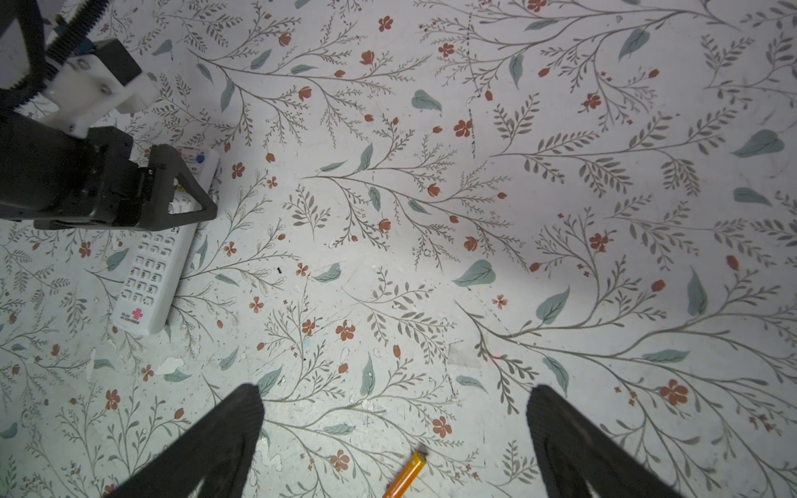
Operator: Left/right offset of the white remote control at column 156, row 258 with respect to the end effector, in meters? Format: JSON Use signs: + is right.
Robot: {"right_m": -0.234}
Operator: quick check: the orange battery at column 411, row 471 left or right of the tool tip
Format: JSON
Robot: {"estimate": "right"}
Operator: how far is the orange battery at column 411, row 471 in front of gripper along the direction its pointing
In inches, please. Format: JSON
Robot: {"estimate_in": 2.1}
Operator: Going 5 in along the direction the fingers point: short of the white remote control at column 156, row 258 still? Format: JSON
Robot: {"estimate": true}
